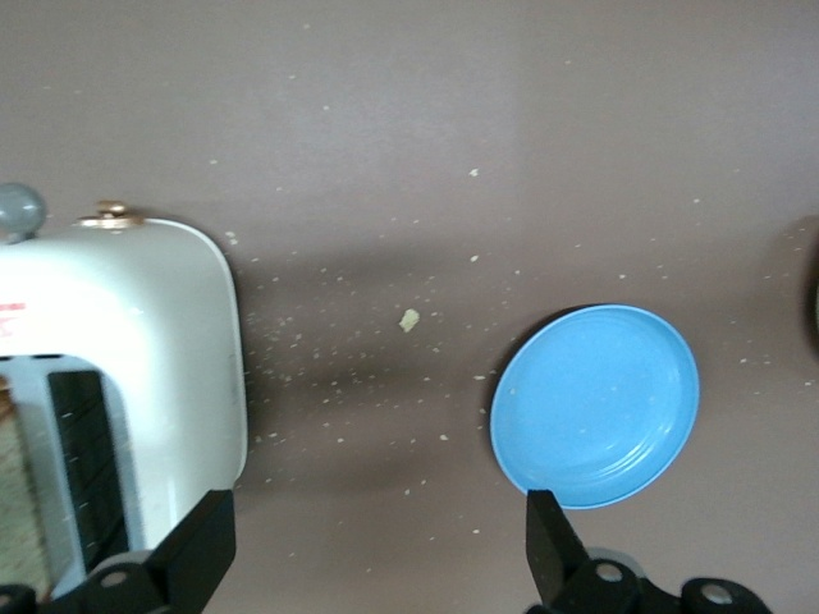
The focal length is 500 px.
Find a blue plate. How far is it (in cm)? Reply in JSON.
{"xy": [595, 402], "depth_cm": 46.1}
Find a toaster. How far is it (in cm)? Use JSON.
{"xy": [123, 374], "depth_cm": 23.9}
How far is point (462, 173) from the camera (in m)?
0.398
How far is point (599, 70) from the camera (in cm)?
39.4
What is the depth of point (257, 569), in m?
0.458
